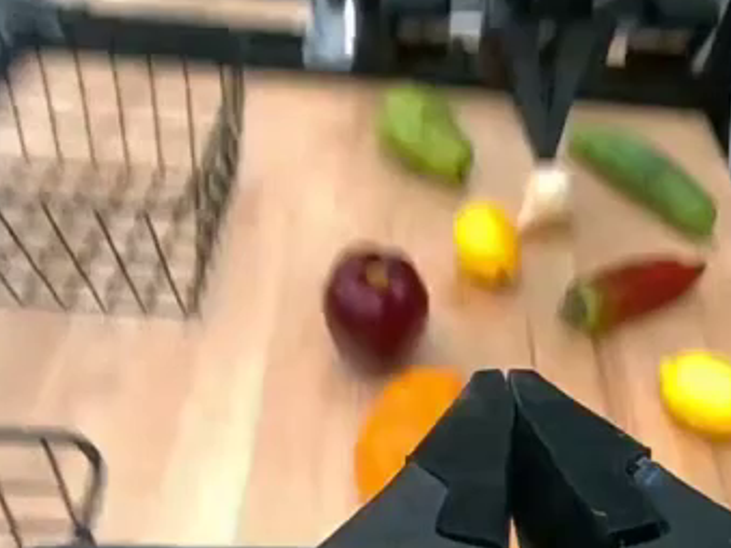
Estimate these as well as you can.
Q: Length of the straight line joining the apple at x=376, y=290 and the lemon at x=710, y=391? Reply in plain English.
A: Taking depth into account, the apple at x=376, y=290 and the lemon at x=710, y=391 are 22.8 centimeters apart.
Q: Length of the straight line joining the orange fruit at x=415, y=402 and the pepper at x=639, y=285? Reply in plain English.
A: Taking depth into account, the orange fruit at x=415, y=402 and the pepper at x=639, y=285 are 22.1 centimeters apart.
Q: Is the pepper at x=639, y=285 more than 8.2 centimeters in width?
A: no
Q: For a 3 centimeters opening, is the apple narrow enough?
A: no
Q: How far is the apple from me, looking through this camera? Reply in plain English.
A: The apple is at a depth of 43.4 centimeters.
